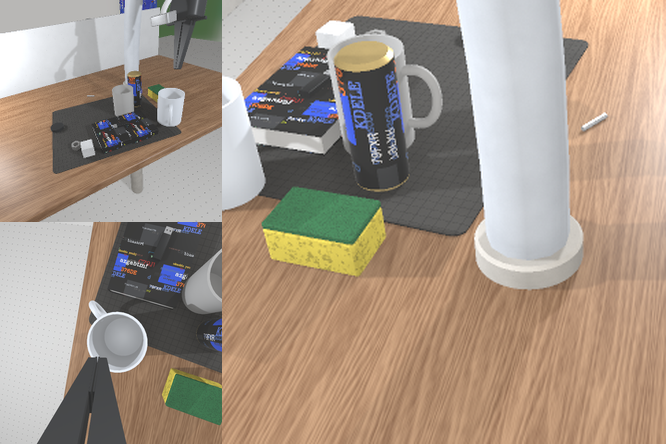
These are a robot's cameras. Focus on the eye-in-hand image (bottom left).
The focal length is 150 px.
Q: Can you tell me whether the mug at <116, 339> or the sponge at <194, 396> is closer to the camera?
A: the sponge
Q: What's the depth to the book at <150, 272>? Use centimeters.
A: 26.2 cm
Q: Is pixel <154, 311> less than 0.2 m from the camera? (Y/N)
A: N
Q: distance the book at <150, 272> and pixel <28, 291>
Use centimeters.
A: 133.1 cm
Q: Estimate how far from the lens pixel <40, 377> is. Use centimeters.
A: 133.3 cm
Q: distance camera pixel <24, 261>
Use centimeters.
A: 130.7 cm
